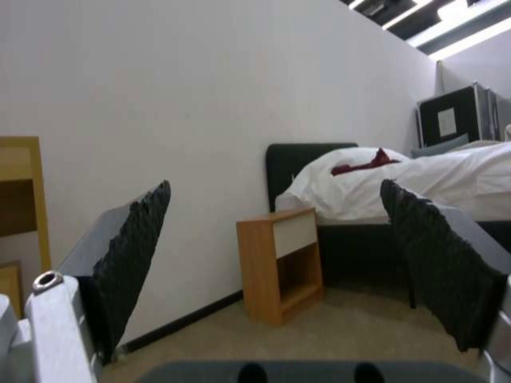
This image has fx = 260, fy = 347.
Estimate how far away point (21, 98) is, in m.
1.132
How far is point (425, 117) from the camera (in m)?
3.867
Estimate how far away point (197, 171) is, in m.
1.642
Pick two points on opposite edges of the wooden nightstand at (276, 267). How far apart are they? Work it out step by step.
True span ≈ 46.8 cm
Edges: (242, 272), (319, 263)
Span in the image = √((319 - 242)² + (272 - 263)²) = 78 px
